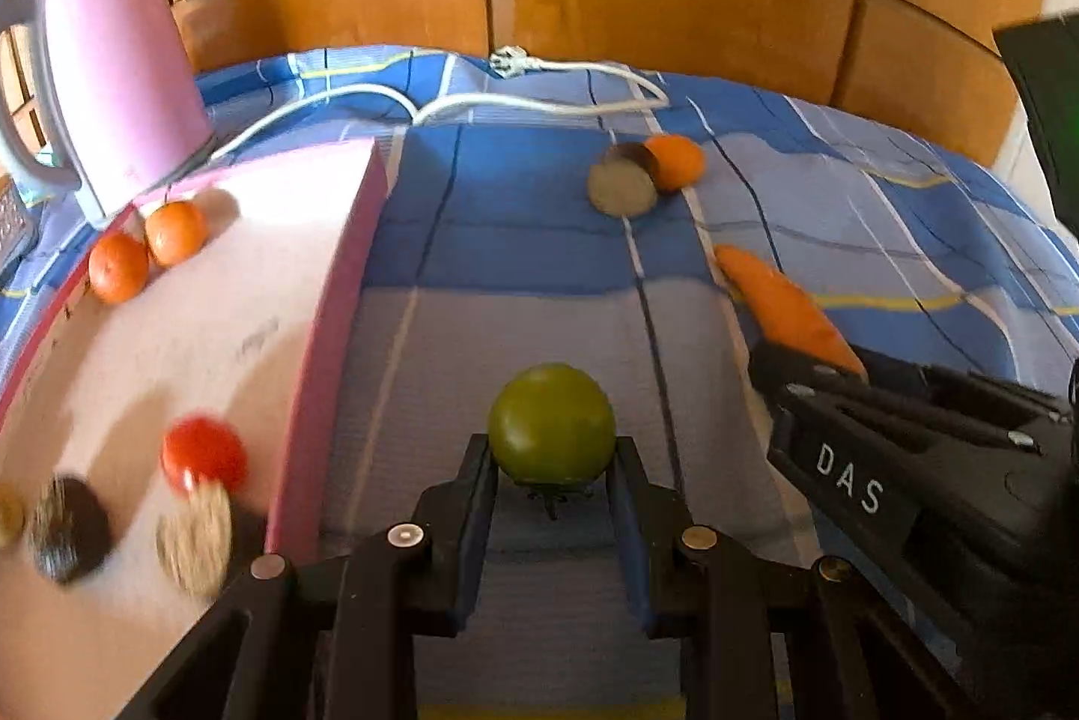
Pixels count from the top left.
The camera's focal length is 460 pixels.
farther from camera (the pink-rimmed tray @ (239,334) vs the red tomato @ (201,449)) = pink-rimmed tray
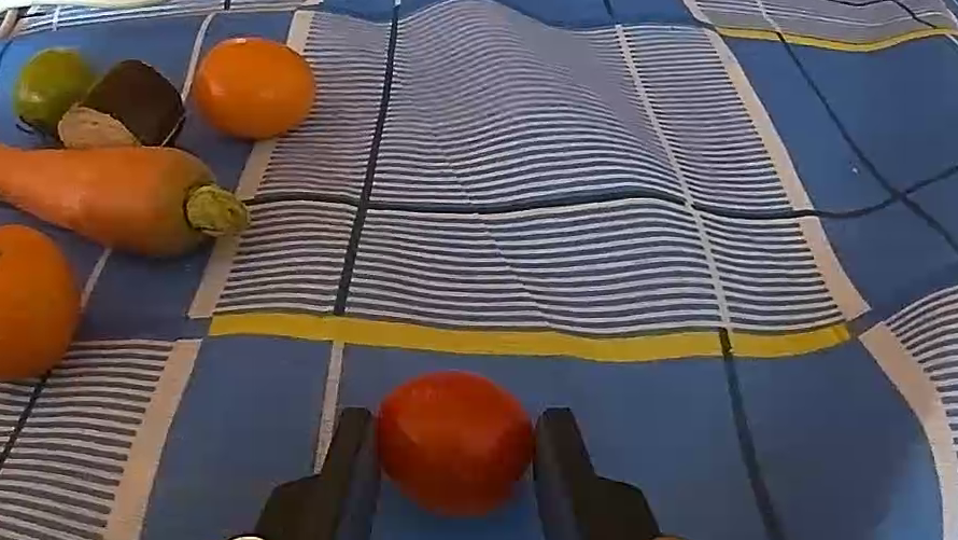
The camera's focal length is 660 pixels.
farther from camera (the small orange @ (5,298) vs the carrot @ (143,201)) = carrot
